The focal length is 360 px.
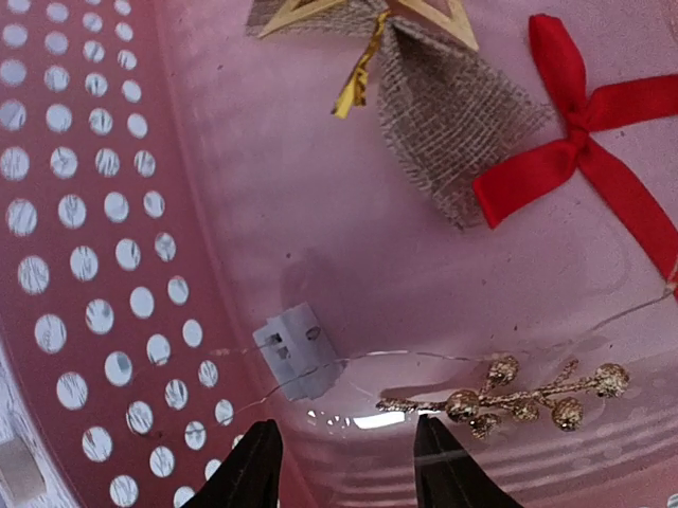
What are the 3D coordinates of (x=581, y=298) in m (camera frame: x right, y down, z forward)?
(0.076, 0.015, 0.097)

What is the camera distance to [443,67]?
0.355 ft

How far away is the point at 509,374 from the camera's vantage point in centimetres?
10.1

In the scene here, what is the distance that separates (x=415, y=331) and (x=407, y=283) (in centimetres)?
1.7

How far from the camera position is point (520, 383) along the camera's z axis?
0.100 metres

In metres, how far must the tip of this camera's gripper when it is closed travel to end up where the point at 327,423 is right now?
0.041

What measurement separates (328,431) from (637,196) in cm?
14.0

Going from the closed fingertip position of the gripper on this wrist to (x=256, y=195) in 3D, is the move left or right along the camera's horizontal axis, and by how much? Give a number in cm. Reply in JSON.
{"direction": "left", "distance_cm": 3.4}

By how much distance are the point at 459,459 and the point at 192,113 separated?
165 mm

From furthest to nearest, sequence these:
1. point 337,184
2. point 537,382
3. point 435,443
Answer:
point 337,184
point 537,382
point 435,443

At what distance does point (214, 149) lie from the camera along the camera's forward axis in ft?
0.470

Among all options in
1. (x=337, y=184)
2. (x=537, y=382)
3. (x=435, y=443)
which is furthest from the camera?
(x=337, y=184)

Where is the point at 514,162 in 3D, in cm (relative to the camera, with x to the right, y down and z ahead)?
(5.4, -2.8, 10.0)

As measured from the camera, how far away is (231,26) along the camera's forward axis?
140 millimetres

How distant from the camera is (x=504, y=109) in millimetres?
102

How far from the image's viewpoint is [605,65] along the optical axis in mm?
90

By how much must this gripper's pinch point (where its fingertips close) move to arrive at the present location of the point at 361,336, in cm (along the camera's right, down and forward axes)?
(0.6, -2.3, 3.0)

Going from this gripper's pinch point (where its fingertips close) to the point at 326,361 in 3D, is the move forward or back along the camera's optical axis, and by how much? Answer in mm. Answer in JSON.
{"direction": "forward", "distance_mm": 33}

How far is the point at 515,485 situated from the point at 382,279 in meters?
0.092

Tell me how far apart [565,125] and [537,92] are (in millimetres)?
14

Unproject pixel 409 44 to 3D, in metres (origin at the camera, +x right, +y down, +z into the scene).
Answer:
(0.024, -0.073, 0.112)

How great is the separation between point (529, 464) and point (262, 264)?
0.409 feet

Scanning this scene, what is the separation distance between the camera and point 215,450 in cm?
11.1

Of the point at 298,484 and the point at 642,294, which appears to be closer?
the point at 642,294

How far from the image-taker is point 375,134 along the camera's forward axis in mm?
119

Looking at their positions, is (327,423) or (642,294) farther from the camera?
(327,423)

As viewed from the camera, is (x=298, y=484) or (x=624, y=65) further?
(x=298, y=484)
